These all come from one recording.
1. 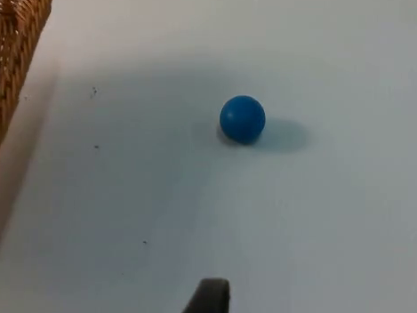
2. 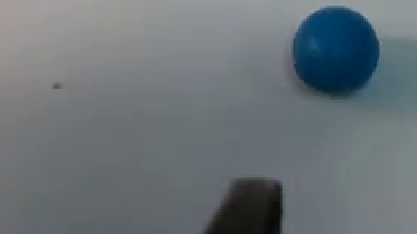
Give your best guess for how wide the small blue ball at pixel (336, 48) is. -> ~4.0 cm
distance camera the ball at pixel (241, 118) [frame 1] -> ~46.6 cm
